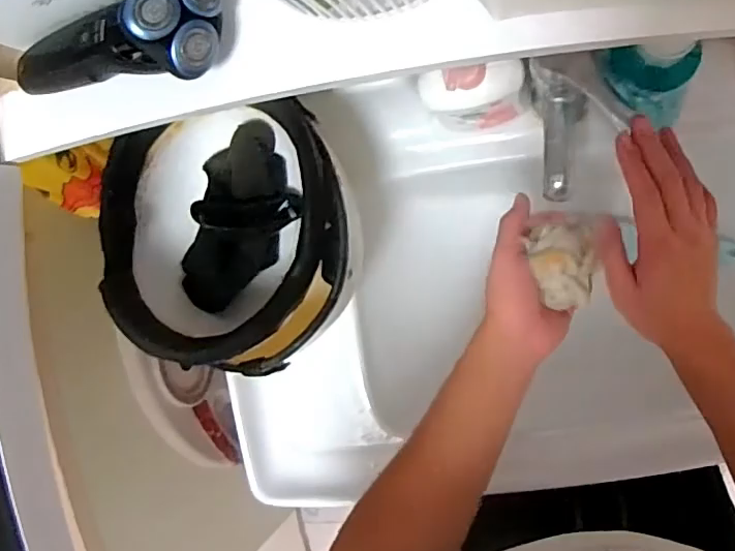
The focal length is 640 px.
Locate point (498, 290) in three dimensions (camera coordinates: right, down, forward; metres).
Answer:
(0.109, 0.013, 0.526)

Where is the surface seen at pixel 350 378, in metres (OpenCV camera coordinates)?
(-0.021, 0.114, 0.707)

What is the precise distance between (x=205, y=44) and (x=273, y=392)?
48.0 cm

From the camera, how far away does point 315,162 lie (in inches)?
20.85

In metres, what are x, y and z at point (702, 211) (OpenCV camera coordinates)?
(0.249, -0.046, 0.431)

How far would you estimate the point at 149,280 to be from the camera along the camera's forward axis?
1.832 feet

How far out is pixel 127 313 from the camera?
0.514 m

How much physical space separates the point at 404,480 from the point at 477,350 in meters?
0.122

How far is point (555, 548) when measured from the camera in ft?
1.838

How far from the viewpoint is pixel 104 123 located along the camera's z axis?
1.344 ft

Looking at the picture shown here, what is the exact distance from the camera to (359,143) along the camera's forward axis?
64.6 cm

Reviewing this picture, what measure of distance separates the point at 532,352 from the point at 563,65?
0.758 feet

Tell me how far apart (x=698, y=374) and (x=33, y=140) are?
20.17 inches

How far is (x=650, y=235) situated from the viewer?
1.408 ft

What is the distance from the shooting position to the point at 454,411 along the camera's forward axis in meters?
0.487

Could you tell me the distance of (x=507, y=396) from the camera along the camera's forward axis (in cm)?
49.1

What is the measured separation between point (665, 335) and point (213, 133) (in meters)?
0.433
